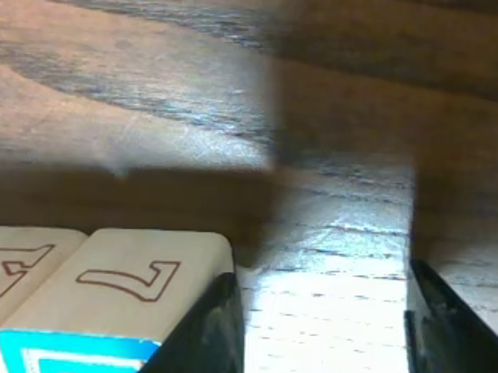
how far is the hand from the pale block near x=85, y=331 at the finger tips
A rough figure will do.
Close to 4 cm.
